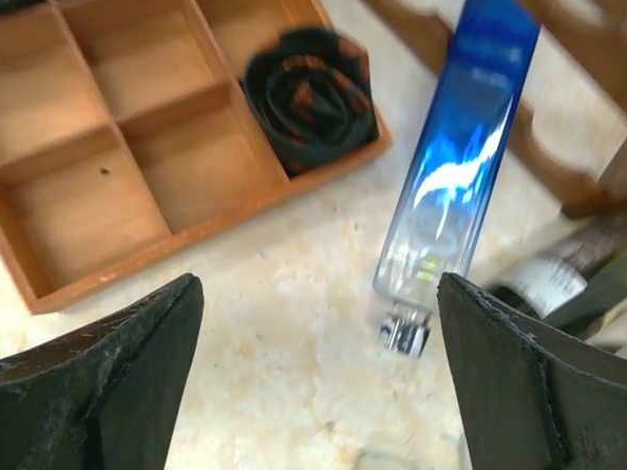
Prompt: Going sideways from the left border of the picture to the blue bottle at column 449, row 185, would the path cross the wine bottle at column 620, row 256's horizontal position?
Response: no

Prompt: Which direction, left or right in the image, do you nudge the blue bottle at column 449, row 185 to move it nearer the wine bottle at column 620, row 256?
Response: right

